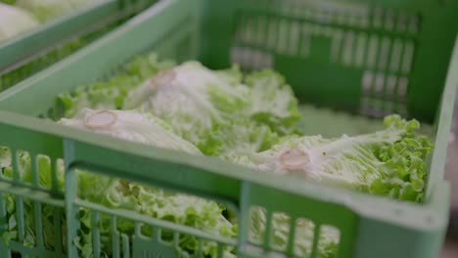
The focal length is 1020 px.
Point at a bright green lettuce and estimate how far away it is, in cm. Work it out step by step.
Position in the image: (353, 160)
Edges: (222, 156), (424, 160)
Apparent size = sqrt((424 - 222)**2 + (160 - 156)**2) = 202 px
Physical size ~ 25.0 cm
Depth = focal length * physical size / apparent size = 1020 * 25.0 / 202 = 126.2 cm
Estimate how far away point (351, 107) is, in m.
1.706
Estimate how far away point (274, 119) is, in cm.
148.2
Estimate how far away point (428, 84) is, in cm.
166.5
